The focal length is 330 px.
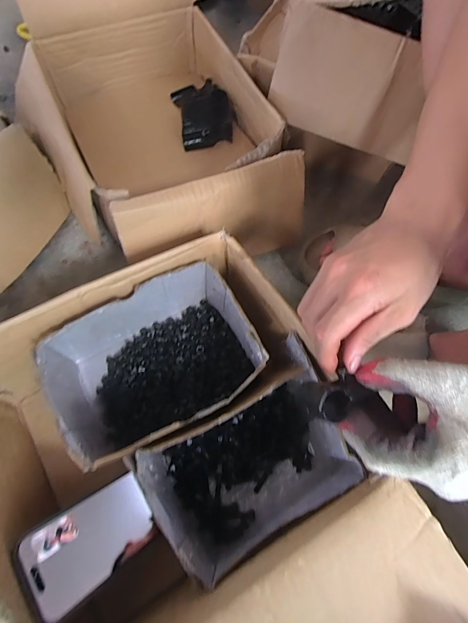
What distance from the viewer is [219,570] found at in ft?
0.924

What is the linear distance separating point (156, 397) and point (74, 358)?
0.120m

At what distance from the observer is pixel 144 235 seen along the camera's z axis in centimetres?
40.9

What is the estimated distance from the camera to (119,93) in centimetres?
61.4

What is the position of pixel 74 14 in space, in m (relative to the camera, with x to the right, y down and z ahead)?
(-0.242, -0.452, 0.504)

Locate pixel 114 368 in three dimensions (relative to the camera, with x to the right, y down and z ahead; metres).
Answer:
(-0.150, 0.072, 0.420)

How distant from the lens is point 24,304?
1.558ft

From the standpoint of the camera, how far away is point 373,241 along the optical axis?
0.255 m

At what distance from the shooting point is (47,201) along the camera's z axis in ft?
1.620

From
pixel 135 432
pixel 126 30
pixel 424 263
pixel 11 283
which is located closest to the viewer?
pixel 424 263

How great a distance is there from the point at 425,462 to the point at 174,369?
0.924 feet

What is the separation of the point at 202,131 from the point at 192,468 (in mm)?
498

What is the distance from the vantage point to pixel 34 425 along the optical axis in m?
0.402

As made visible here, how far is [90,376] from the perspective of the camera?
419 mm

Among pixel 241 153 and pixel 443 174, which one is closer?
pixel 443 174

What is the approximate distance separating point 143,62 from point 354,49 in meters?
0.371

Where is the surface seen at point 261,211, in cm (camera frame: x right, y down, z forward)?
(3.8, -13.9, 45.9)

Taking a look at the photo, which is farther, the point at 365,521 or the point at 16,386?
the point at 16,386

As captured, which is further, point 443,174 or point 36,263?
point 36,263

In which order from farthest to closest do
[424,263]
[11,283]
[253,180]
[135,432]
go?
[11,283], [253,180], [135,432], [424,263]

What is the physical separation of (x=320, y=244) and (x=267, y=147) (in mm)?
156

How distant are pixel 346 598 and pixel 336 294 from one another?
8.88 inches

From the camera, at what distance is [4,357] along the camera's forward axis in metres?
0.349
